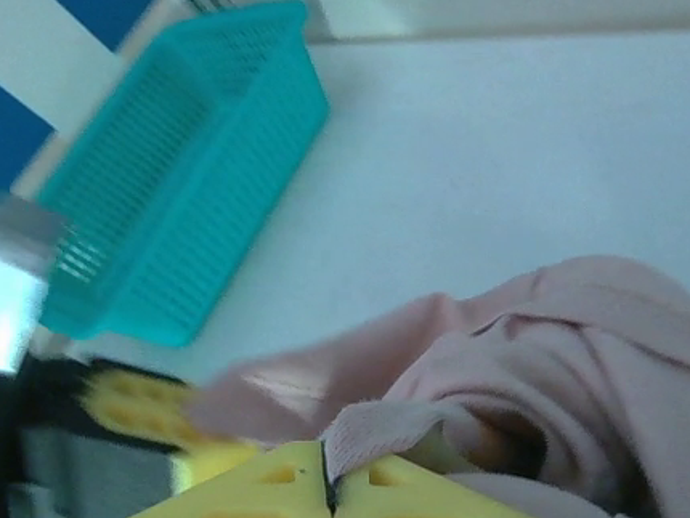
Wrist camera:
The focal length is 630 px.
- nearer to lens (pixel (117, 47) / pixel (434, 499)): pixel (434, 499)
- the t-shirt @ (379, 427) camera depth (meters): 0.09
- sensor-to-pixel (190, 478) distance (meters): 0.20
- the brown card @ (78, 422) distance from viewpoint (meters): not in this picture
